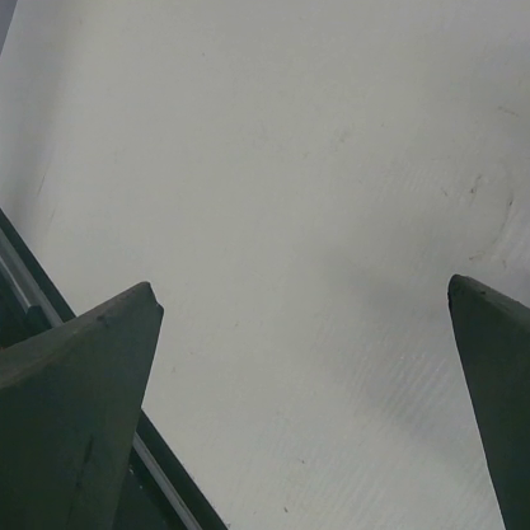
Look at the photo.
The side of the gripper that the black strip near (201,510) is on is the left.
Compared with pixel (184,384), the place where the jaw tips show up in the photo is higher.
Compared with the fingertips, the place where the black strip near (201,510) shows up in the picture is lower.
